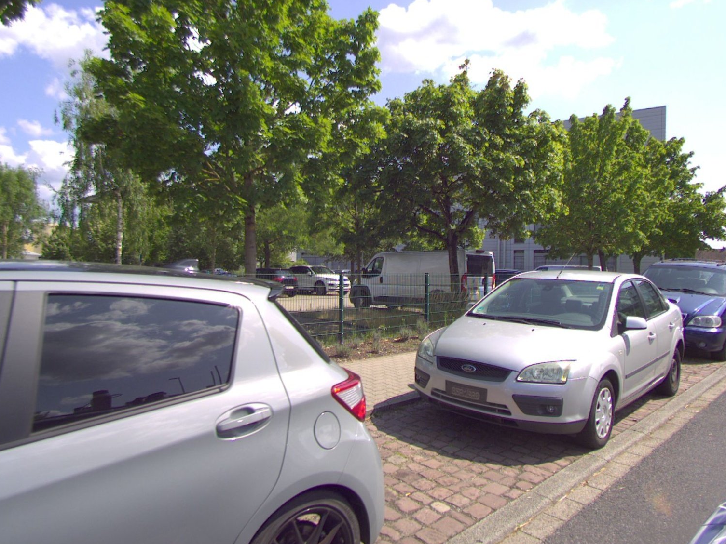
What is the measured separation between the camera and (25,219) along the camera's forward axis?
32712 millimetres

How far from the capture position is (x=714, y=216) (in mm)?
28956

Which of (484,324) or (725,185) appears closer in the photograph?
(484,324)

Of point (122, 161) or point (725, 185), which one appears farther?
point (725, 185)

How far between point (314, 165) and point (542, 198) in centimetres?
696

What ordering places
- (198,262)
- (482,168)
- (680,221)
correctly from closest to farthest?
(198,262)
(482,168)
(680,221)

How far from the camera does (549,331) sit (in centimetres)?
450

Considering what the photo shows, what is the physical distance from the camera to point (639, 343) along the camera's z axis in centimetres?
475

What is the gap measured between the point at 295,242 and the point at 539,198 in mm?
15156

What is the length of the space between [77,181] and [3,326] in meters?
23.9

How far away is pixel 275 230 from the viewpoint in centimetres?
2468

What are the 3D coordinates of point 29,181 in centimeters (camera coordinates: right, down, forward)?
(-2304, -604, 3244)

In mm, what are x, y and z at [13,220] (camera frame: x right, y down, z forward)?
(-26781, -3764, 35981)

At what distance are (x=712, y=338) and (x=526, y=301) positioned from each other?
4.29m

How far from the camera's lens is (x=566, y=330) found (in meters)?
4.43

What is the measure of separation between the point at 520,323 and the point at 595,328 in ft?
2.19

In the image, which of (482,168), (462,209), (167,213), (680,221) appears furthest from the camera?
(680,221)

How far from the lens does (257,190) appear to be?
23.0 feet

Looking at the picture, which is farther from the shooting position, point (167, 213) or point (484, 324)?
point (167, 213)

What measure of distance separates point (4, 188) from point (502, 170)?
107ft

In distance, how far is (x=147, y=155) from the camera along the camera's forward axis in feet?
21.1

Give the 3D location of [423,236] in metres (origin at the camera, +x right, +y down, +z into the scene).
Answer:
(2.16, -1.22, 17.16)

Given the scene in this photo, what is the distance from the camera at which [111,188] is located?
22316 millimetres
